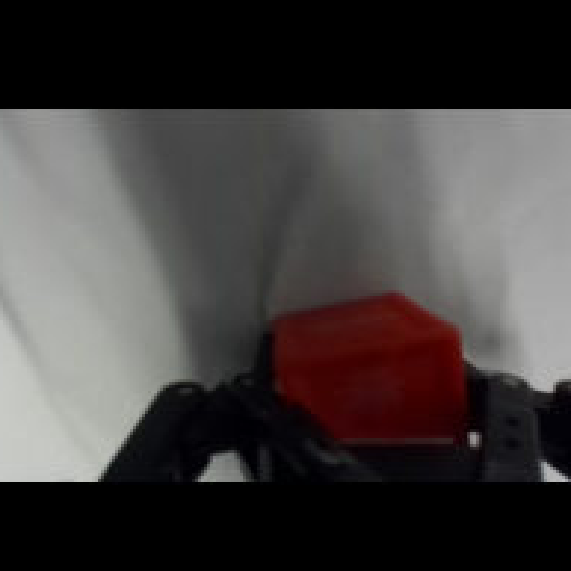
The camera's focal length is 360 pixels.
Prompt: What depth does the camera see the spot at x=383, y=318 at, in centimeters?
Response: Roughly 12.2 cm.

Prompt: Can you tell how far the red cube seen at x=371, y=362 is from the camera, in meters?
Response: Roughly 0.103 m.

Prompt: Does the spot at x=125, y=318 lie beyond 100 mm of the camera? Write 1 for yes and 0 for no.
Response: 1

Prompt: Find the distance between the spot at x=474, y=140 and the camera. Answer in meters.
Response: Roughly 0.139 m.

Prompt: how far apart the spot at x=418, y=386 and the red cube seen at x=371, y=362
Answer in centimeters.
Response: Roughly 1.6 cm.

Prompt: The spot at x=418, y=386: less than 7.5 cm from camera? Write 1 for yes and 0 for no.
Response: 0

